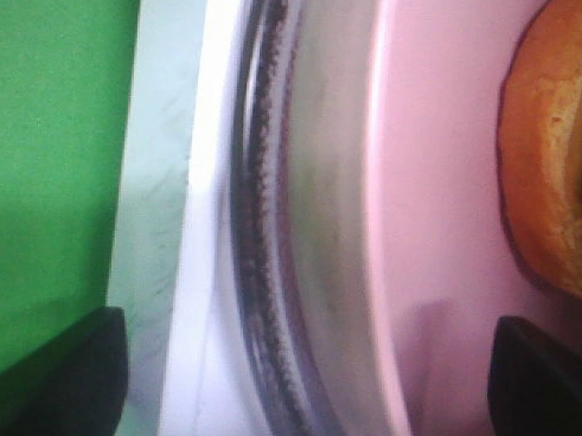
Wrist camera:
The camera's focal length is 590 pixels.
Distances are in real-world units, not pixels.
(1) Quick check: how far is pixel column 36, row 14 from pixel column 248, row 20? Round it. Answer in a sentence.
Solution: Pixel column 36, row 14 and pixel column 248, row 20 sit about 5 centimeters from each other.
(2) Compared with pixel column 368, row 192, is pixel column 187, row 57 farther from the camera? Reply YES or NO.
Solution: YES
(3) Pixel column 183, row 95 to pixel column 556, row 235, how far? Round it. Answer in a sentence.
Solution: The segment joining pixel column 183, row 95 and pixel column 556, row 235 has a length of 11 centimeters.
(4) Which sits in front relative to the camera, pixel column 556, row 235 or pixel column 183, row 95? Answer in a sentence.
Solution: Of pixel column 556, row 235 and pixel column 183, row 95, the lower depth value goes to pixel column 183, row 95.
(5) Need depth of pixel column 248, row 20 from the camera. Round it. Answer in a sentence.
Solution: Judging by eye, pixel column 248, row 20 is 11 centimeters from the camera.
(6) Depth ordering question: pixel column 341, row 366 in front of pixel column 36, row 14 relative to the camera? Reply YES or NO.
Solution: YES
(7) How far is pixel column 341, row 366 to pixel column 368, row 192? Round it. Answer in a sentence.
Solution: Going straight from pixel column 341, row 366 to pixel column 368, row 192 covers 3 centimeters.
